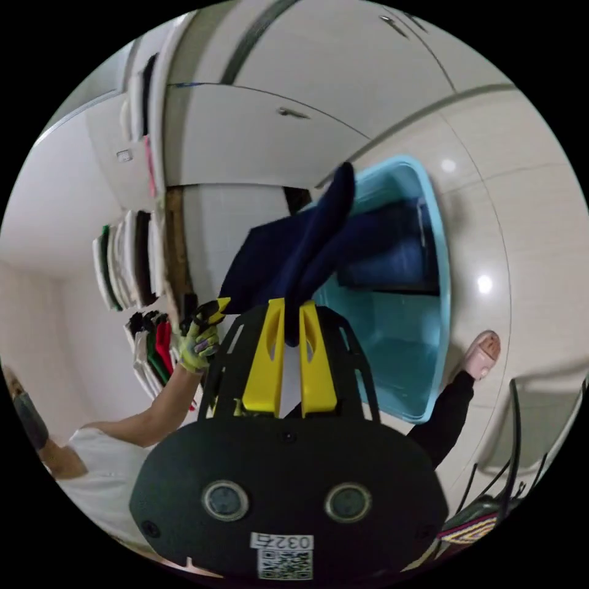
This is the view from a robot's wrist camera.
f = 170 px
| proximity winner the surface at column 169, row 165 vs the surface at column 411, row 327 | the surface at column 169, row 165 |
| the surface at column 159, row 247 z distance from camera | 41.8 cm |
| front-most of the surface at column 405, row 407, the surface at column 207, row 248 | the surface at column 405, row 407 |
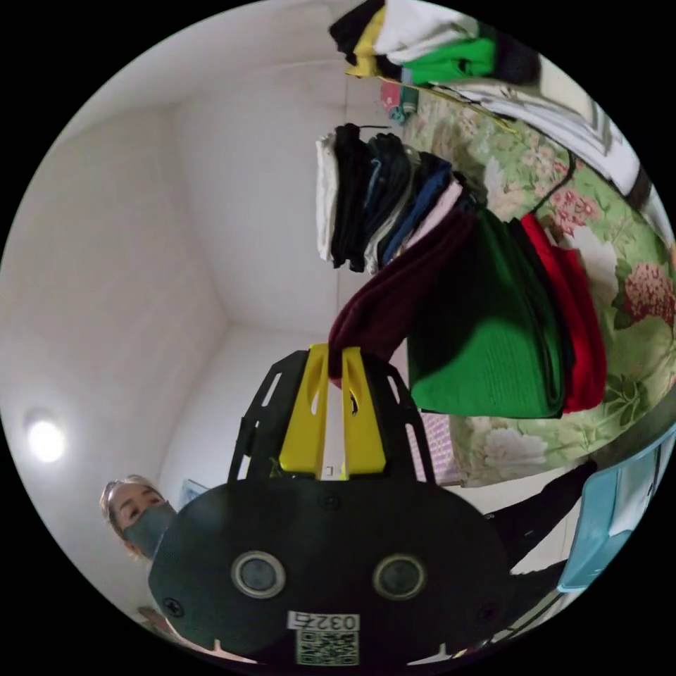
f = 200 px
| proximity winner the surface at column 243, row 296 vs the surface at column 353, row 241 | the surface at column 353, row 241 |
| the surface at column 175, row 394 z distance from camera | 195.5 cm |
| front-most of the surface at column 248, row 365, the surface at column 445, row 178 | the surface at column 445, row 178 |
